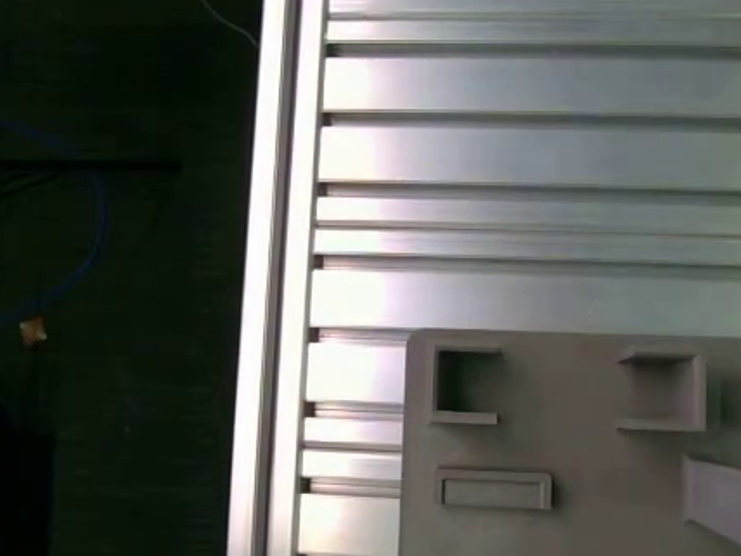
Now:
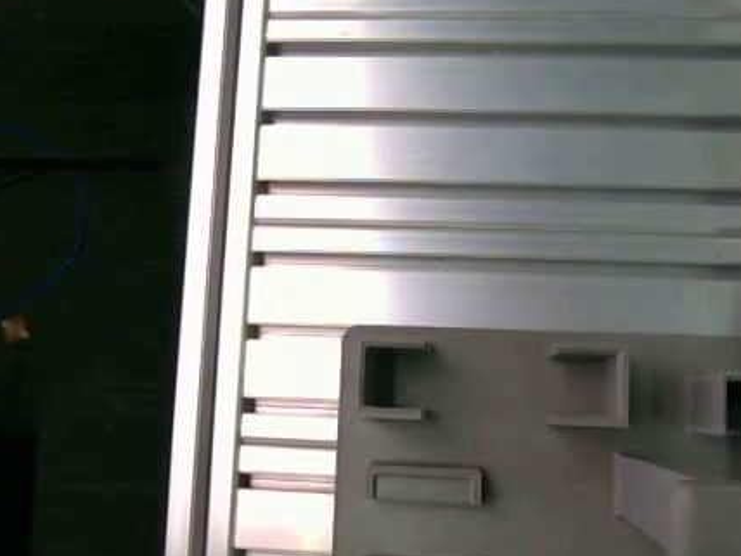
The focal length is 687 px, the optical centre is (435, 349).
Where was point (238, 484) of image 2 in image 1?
[300, 488]
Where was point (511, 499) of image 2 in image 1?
[580, 504]
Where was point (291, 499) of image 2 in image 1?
[353, 504]
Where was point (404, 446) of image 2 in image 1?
[472, 450]
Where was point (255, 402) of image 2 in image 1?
[316, 406]
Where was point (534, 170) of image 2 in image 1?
[597, 172]
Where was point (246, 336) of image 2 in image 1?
[308, 340]
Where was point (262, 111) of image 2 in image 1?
[322, 113]
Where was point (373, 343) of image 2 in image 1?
[445, 347]
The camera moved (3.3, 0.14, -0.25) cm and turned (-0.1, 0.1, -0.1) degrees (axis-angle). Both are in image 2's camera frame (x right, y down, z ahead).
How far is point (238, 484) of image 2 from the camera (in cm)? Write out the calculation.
In image 1: (300, 488)
Lens distortion: small
Corrected for the turn = (300, 488) rotated by (0.1, -0.1, 0.1) degrees = (299, 487)
Disparity in x = 299 - 238 = 61 px
Pixels from centre = 299 - 435 = -136 px
Depth = (focal length * move right - pixels from centre * move ahead) / disparity = (687 * 3.3 - (-136) * (-0.25)) / 61 = (2267.1 - 34) / 61 = 2233.1 / 61 = 36.6 cm
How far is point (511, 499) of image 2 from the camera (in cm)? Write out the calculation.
In image 1: (580, 504)
Lens distortion: small
Corrected for the turn = (580, 504) rotated by (0.1, -0.1, 0.1) degrees = (578, 503)
Disparity in x = 578 - 511 = 67 px
Pixels from centre = 578 - 435 = 143 px
Depth = (focal length * move right - pixels from centre * move ahead) / disparity = (687 * 3.3 - 143 * (-0.25)) / 67 = (2267.1 - (-35.75)) / 67 = 2302.85 / 67 = 34.4 cm
